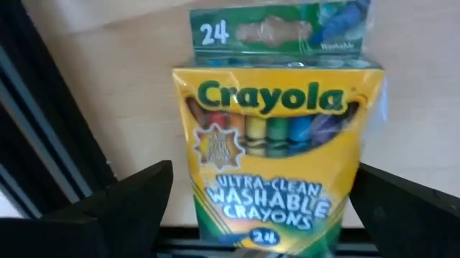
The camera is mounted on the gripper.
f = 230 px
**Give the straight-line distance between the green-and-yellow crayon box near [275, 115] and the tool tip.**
3 centimeters

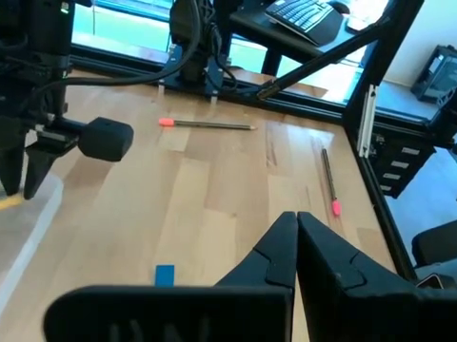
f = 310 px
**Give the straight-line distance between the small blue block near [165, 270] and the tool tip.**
29 centimeters

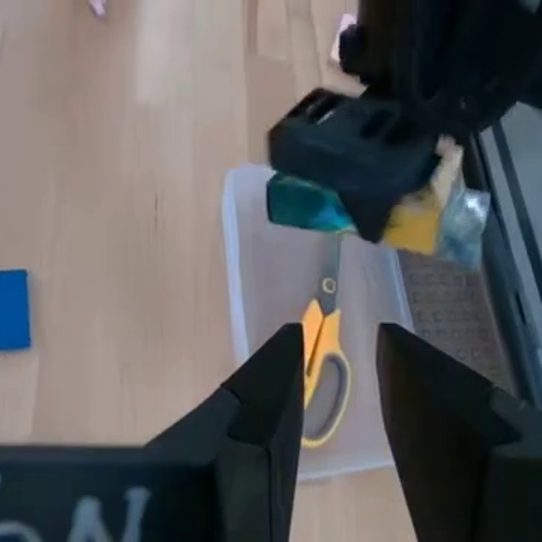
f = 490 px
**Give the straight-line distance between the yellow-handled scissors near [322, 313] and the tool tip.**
27 centimeters

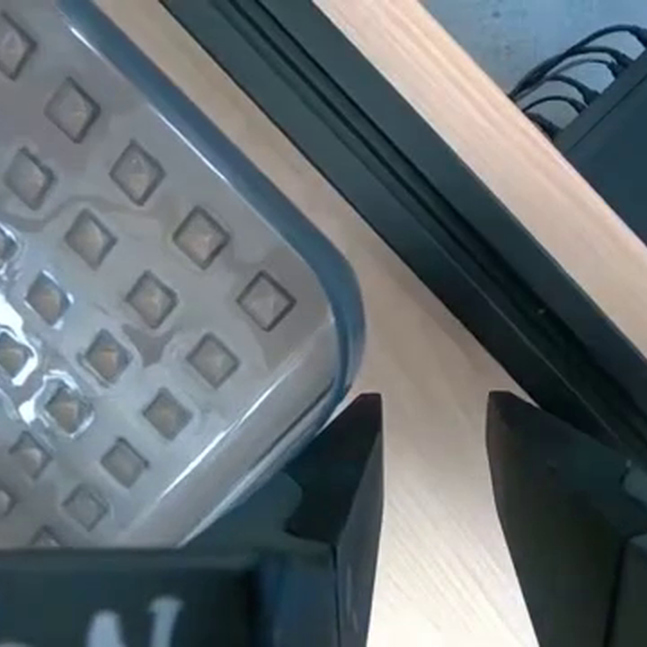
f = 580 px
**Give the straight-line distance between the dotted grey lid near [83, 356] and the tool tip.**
8 centimeters

